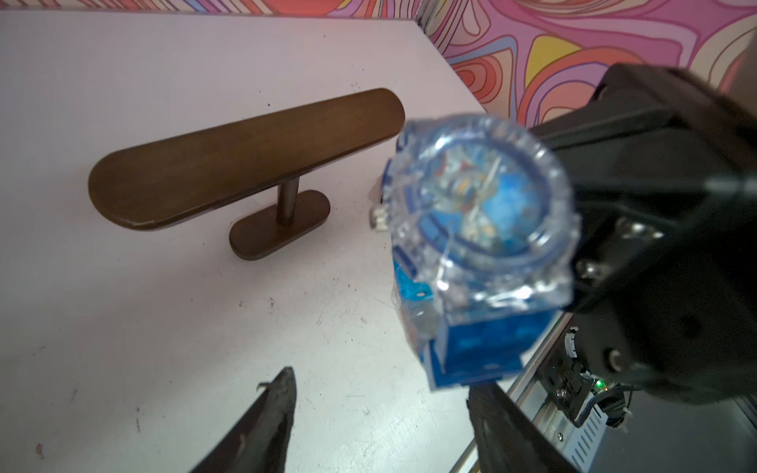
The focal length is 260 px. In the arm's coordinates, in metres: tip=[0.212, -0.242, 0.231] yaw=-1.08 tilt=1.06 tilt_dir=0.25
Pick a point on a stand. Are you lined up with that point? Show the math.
Stand: at (245, 159)
Going straight down, the gripper lands at: (297, 395)
Gap right in the image ≈ -0.077 m
Gap up in the image ≈ 0.131 m
Image right, in the arm's axes = (cos(yaw), sin(yaw)) = (cos(-1.08), sin(-1.08)) = (0.471, -0.882)
Image up, in the arm's axes = (-sin(yaw), cos(yaw)) = (0.882, 0.471)
Move = gap right · image right + gap up · image up = -0.077 · (0.471, -0.882) + 0.131 · (0.882, 0.471) = (0.079, 0.130) m
Target = tip + move = (0.212, -0.242) + (0.079, 0.130) = (0.291, -0.112) m
Distance to move = √(0.079² + 0.130²) = 0.152 m
Lined up (within 0.02 m)? 0.152 ≥ 0.02, so no
